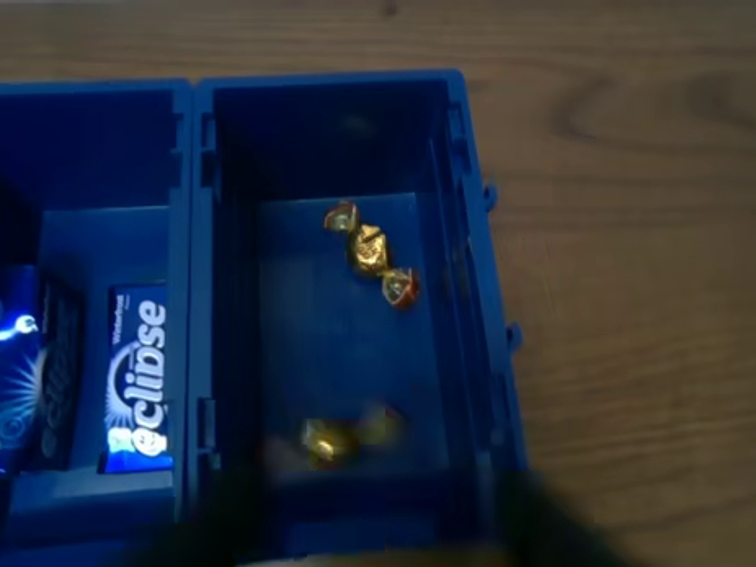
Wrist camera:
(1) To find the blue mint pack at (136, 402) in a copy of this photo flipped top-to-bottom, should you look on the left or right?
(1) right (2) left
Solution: 2
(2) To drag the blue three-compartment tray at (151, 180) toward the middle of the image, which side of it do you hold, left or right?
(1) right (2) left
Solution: 1
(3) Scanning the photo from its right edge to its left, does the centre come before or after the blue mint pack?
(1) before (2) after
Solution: 1
